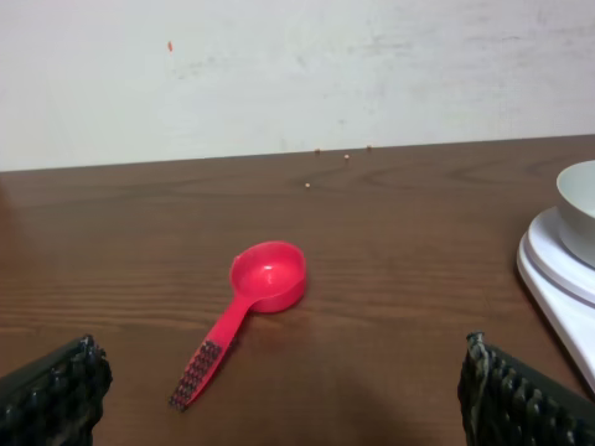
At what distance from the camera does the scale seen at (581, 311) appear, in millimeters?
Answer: 282 millimeters
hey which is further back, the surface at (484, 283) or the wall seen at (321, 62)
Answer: the wall seen at (321, 62)
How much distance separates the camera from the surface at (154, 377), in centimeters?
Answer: 29.0 centimeters
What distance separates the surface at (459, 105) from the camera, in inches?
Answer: 22.5 inches
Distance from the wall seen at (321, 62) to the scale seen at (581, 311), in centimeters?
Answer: 41.8 centimeters
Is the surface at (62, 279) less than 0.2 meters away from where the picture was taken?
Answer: no
